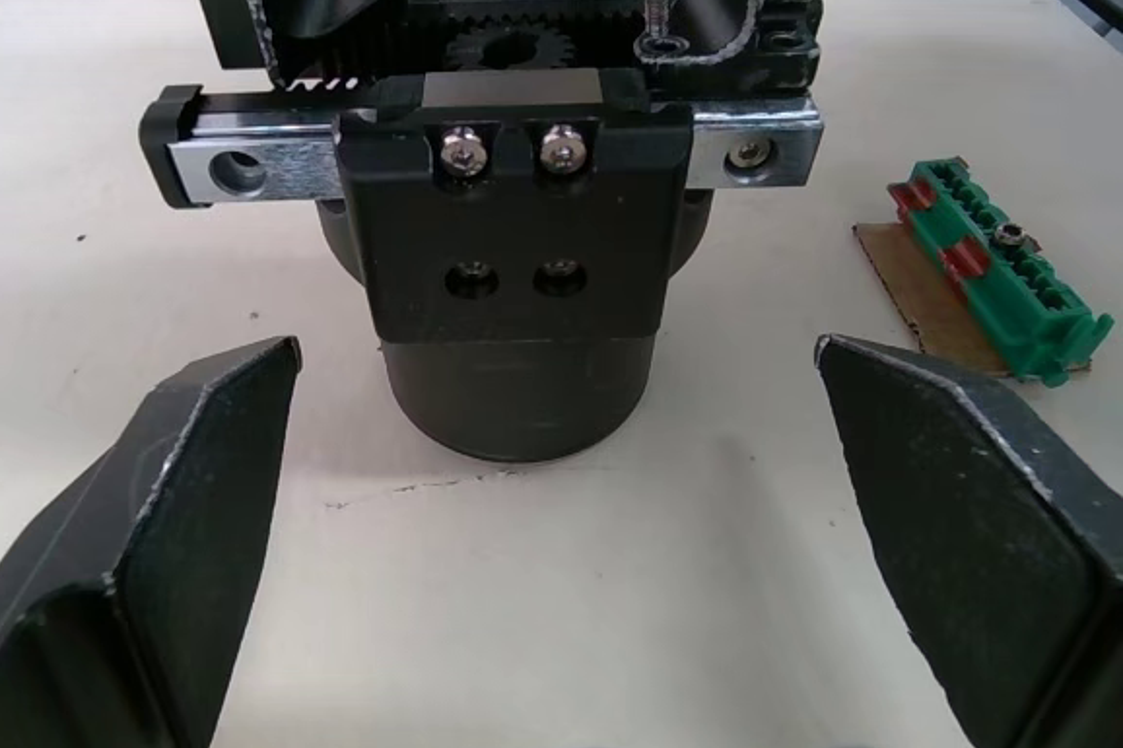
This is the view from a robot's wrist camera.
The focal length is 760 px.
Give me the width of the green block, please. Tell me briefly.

About 1.4 cm across.

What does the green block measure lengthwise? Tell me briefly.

close to 4.6 cm

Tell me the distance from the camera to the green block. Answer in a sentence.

It's about 12.1 cm away.

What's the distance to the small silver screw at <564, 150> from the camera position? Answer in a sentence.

I'd say 7.3 cm.

